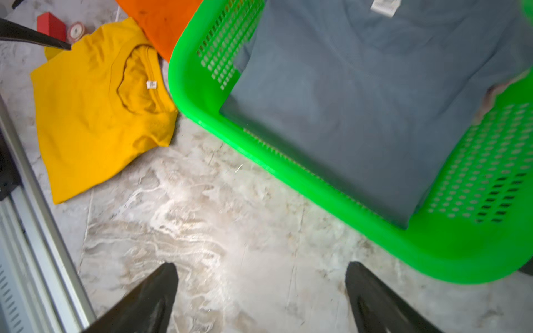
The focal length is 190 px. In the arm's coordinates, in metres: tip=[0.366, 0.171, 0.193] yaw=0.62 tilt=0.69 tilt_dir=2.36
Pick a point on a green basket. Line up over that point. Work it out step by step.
Green basket: at (467, 239)
Where the gripper would land: (281, 231)
Offset right in the picture ≈ 0.170 m
Offset up in the picture ≈ 0.005 m, after correcting for the viewing angle (in raw pixels, the point is below the landing spot)
Picture right, in the arm's axes = (cos(yaw), sin(yaw)) = (cos(0.62), sin(0.62)) = (0.814, 0.581)
Picture up, in the arm's axes = (-sin(yaw), cos(yaw)) = (-0.581, 0.814)
Move = offset right × picture right + offset up × picture up = 0.170 × (0.814, 0.581) + 0.005 × (-0.581, 0.814) = (0.135, 0.103) m
Target = tip + move = (0.366, 0.171) + (0.135, 0.103) = (0.501, 0.274) m
Length of the move = √(0.135² + 0.103²) = 0.170 m
Lined up before the move (within 0.02 m)? 0.170 ≥ 0.02, so no
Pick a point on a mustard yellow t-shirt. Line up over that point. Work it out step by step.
Mustard yellow t-shirt: at (102, 118)
Where the gripper would land: (281, 231)
Offset right in the picture ≈ -0.300 m
Offset up in the picture ≈ 0.169 m
Picture right, in the arm's axes = (cos(yaw), sin(yaw)) = (cos(0.62), sin(0.62)) = (0.814, 0.581)
Picture up, in the arm's axes = (-sin(yaw), cos(yaw)) = (-0.581, 0.814)
Move = offset right × picture right + offset up × picture up = -0.300 × (0.814, 0.581) + 0.169 × (-0.581, 0.814) = (-0.342, -0.037) m
Target = tip + move = (0.366, 0.171) + (-0.342, -0.037) = (0.024, 0.134) m
Length of the move = √((-0.342)² + (-0.037)²) = 0.344 m
Lined up before the move (within 0.02 m)? 0.344 ≥ 0.02, so no
